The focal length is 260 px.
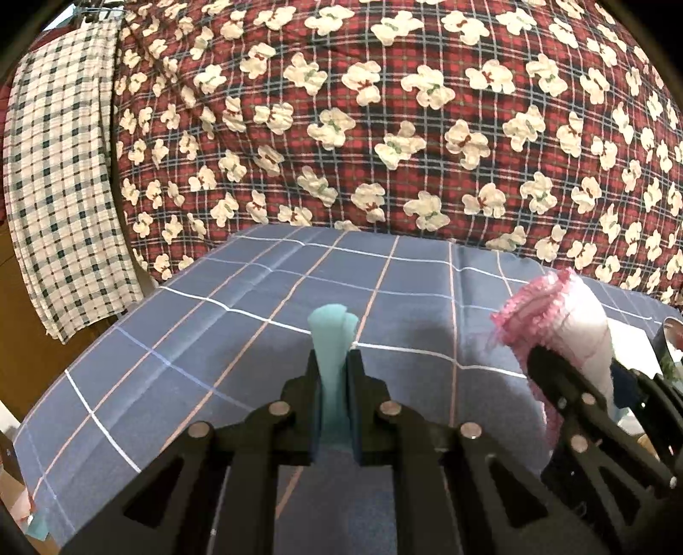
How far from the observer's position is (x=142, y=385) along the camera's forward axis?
6.79 inches

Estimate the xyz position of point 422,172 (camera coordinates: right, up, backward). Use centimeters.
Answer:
(13.5, 18.3, -35.3)

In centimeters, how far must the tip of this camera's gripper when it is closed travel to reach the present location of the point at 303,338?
10.6

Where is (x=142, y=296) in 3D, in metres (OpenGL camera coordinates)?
(-0.613, -0.012, -0.674)

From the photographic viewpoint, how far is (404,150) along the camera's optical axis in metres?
0.34

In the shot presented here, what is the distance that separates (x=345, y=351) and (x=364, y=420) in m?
0.04

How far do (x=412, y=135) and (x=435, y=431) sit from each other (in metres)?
0.38

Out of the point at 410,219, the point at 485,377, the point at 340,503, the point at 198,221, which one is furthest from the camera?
the point at 198,221

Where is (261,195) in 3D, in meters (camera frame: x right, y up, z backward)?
(-0.149, 0.197, -0.491)

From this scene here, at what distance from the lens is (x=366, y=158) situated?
365 millimetres

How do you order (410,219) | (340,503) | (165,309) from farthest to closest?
(410,219)
(165,309)
(340,503)

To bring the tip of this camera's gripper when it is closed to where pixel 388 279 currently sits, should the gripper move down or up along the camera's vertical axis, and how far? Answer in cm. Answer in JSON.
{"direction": "up", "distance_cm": 5.0}

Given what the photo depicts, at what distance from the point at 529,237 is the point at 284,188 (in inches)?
18.09

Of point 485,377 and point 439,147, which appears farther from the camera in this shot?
point 439,147

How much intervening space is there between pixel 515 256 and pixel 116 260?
0.99 meters

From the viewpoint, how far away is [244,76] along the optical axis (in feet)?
1.07

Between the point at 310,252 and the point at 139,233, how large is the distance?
1.877ft

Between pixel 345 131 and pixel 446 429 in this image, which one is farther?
pixel 345 131

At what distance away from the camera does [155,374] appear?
7.29 inches

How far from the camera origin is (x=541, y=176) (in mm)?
285

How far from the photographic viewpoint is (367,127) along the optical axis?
0.34 m

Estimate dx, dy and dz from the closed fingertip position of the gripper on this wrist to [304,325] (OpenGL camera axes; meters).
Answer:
(-0.029, 0.003, -0.117)

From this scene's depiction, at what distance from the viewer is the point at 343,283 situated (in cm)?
31.1

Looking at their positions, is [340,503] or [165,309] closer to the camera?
[340,503]

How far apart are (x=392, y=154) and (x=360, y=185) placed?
0.246 feet

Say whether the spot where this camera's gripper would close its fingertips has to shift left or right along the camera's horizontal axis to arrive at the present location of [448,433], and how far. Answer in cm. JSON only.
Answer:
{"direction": "right", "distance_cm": 3.7}

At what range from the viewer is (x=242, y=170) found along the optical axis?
47.1 cm
